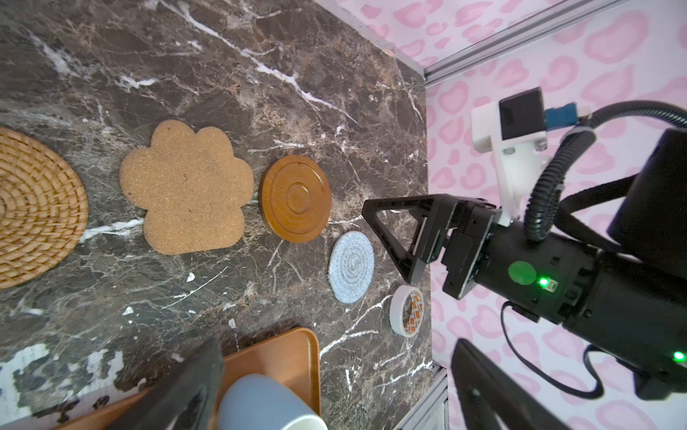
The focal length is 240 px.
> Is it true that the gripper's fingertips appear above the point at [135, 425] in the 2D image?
yes
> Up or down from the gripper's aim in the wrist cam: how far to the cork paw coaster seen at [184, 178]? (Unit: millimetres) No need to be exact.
12 up
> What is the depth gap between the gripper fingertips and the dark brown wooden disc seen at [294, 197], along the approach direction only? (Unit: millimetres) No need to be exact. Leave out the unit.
233
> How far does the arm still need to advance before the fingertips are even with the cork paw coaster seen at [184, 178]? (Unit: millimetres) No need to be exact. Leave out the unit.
166
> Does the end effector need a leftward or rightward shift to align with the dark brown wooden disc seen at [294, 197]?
left
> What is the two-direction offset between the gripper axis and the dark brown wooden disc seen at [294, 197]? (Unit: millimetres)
49 left; 37 down
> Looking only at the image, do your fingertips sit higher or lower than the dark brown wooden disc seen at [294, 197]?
lower
